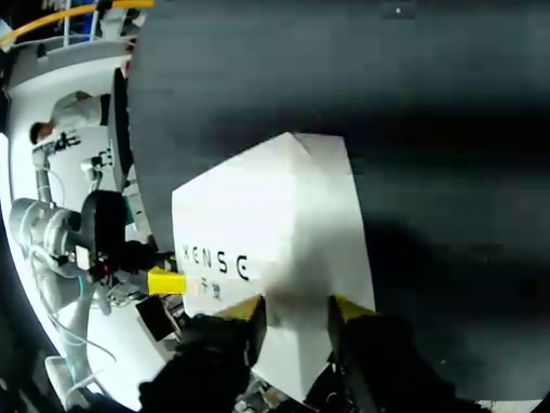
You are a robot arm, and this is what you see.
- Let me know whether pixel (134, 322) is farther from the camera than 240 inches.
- no
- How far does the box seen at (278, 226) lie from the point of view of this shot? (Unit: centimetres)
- 10.0 centimetres or so.
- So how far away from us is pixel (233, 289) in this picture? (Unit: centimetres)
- Approximately 13.3 centimetres.
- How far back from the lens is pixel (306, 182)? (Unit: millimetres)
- Pixel (306, 182) sits about 98 millimetres away.
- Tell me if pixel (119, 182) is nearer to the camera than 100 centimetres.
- no
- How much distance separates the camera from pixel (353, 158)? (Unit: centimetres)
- I'd say 12.1 centimetres.
